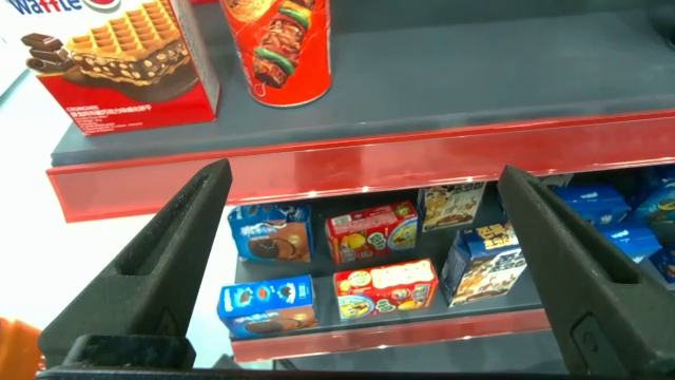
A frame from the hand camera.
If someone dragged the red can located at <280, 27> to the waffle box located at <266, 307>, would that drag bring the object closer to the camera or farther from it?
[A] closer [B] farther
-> [B]
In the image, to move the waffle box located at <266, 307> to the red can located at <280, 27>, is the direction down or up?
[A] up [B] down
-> [A]
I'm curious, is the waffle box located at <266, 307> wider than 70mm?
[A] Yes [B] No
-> [A]
